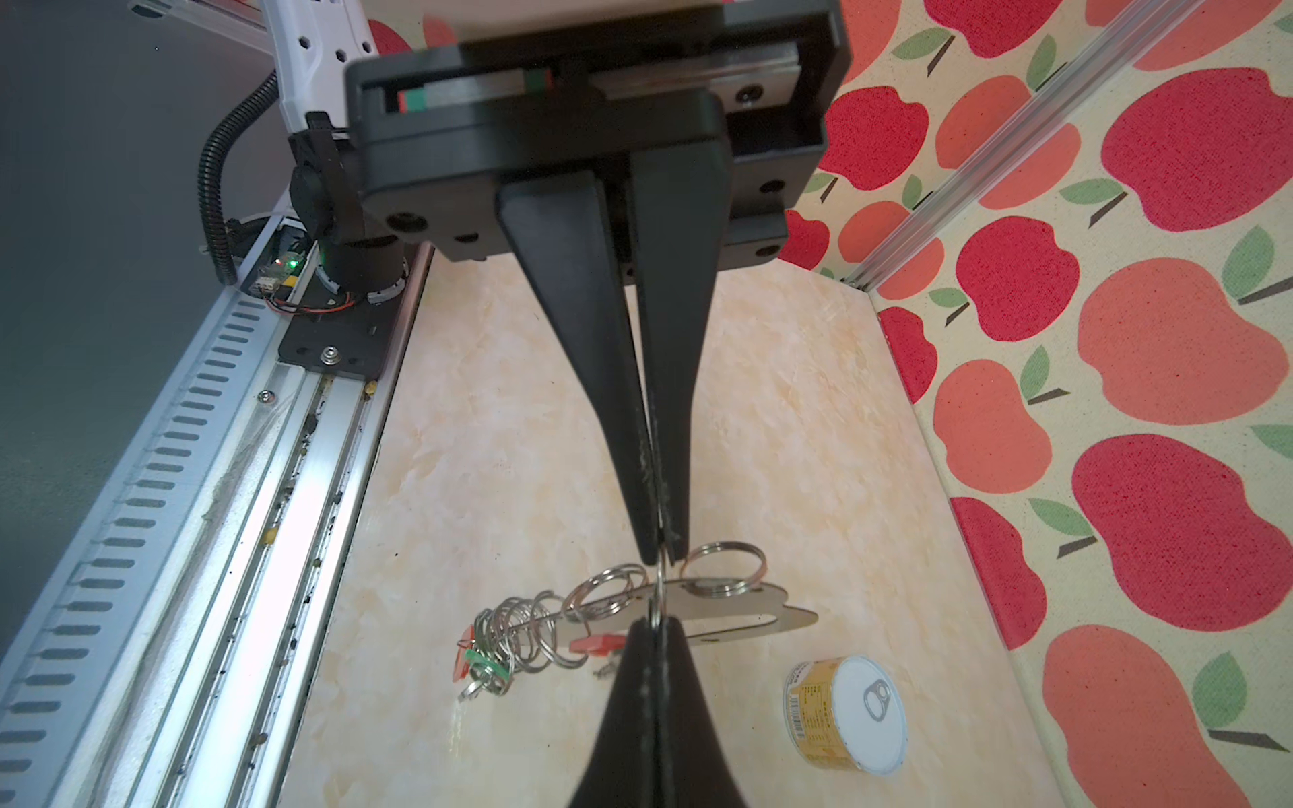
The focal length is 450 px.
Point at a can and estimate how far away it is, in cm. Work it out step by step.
Location: (846, 719)
Edge pixels: (787, 725), (904, 711)
Span in the image = √((904 − 787)² + (725 − 711)²) = 118 px
Physical span ≈ 9.5 cm
Distance = focal length × physical span ÷ span in the image = 450 × 9.5 ÷ 118 = 36.2 cm
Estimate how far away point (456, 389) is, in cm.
40.5
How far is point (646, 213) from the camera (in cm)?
8.6
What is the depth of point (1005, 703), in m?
0.51
